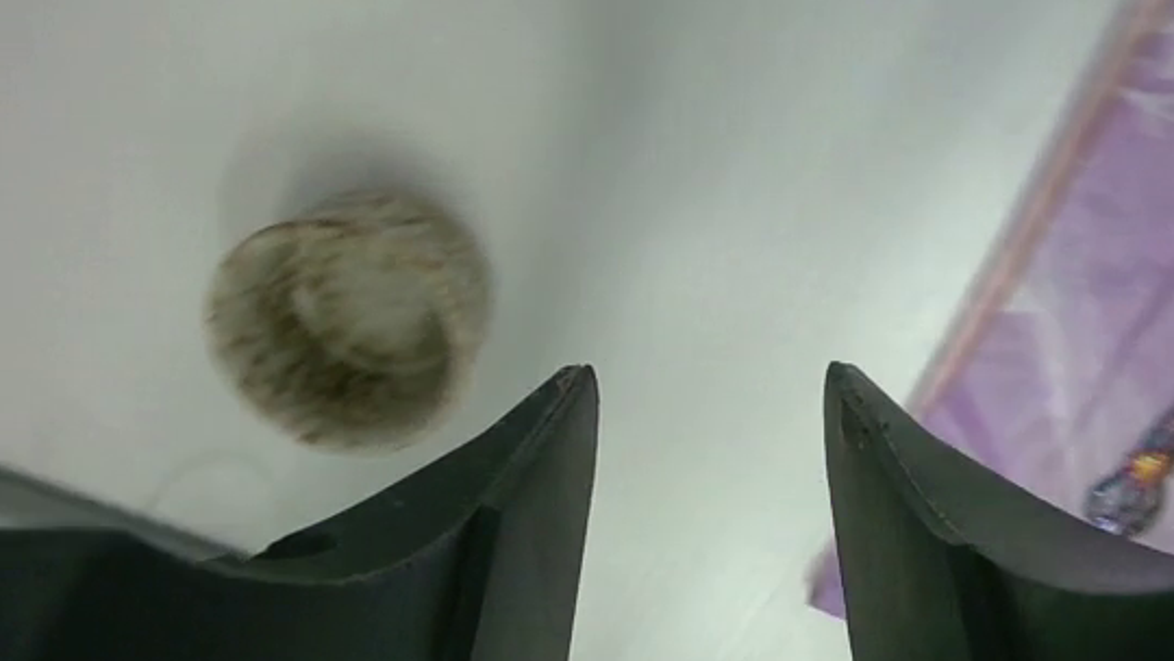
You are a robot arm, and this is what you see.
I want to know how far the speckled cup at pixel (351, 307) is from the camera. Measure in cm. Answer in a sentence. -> From the viewpoint of this photo, the speckled cup at pixel (351, 307) is 26.2 centimeters away.
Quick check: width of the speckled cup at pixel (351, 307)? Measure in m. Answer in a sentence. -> The true width of the speckled cup at pixel (351, 307) is 0.077 meters.
